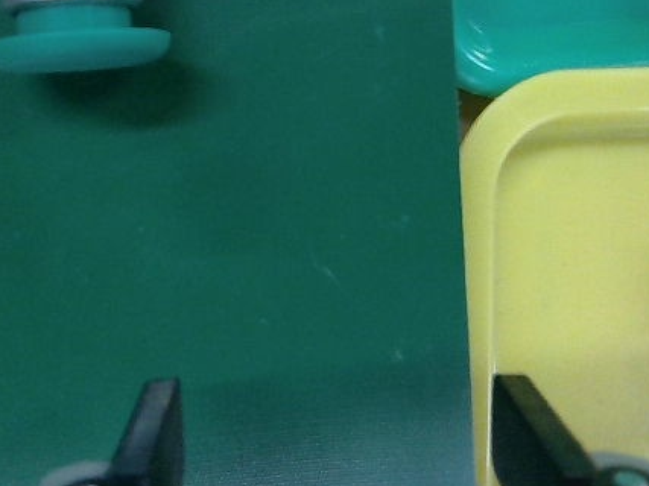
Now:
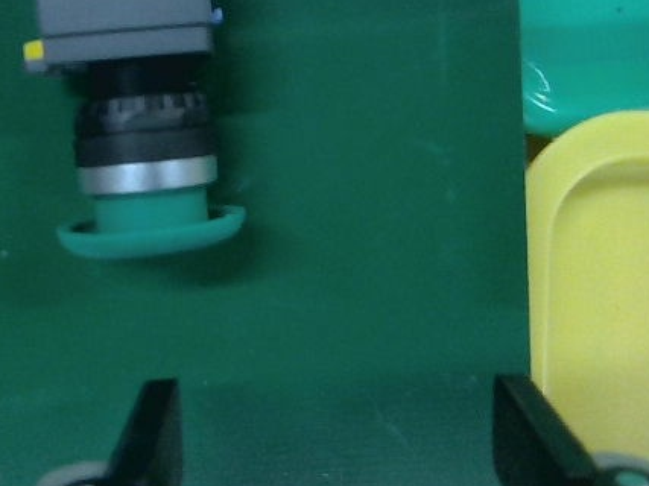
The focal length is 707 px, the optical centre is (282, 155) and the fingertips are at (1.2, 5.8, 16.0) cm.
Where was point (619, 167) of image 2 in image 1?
[561, 126]
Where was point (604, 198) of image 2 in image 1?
[546, 158]
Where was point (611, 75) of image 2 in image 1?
[553, 36]
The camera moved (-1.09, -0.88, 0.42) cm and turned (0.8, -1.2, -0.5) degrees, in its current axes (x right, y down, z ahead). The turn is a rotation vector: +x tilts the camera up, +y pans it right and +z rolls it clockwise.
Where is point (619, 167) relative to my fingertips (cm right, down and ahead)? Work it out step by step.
In image 1: (561, 126)
Lens distortion: small
With the camera's turn undone = (561, 126) rotated by (-0.8, 1.2, 0.5) degrees = (578, 138)
Parallax in x = 578 - 619 = -41 px
Pixels from centre = 578 - 282 = 296 px
Depth = (focal length × move right - pixels from centre × move ahead) / parallax = (707 × (-1.09) - 296 × 0.42) / (-41) = (-770.63 - 124.32) / (-41) = -894.95 / (-41) = 21.8 cm
Right of the camera = (x - centre x) × depth / focal length = (619 - 282) × 21.8 / 707 = 10.4 cm
Down from the camera = (y - centre y) × depth / focal length = (167 - 155) × 21.8 / 707 = 0.4 cm
Offset = (right, down, depth) - fingertips = (10.4, 0.4, 21.8) - (1.2, 5.8, 16.0) = (9.2, -5.4, 5.8) cm
Is that point where the fingertips would close? no
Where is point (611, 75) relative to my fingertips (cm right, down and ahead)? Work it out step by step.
In image 1: (553, 36)
Lens distortion: small
With the camera's turn undone = (553, 36) rotated by (-0.8, 1.2, 0.5) degrees = (570, 48)
Parallax in x = 570 - 611 = -41 px
Pixels from centre = 570 - 282 = 288 px
Depth = (focal length × move right - pixels from centre × move ahead) / parallax = (707 × (-1.09) - 288 × 0.42) / (-41) = (-770.63 - 120.96) / (-41) = -891.59 / (-41) = 21.7 cm
Right of the camera = (x - centre x) × depth / focal length = (611 - 282) × 21.7 / 707 = 10.1 cm
Down from the camera = (y - centre y) × depth / focal length = (75 - 155) × 21.7 / 707 = -2.5 cm
Offset = (right, down, depth) - fingertips = (10.1, -2.5, 21.7) - (1.2, 5.8, 16.0) = (8.9, -8.3, 5.7) cm
Is that point where the fingertips would close? no
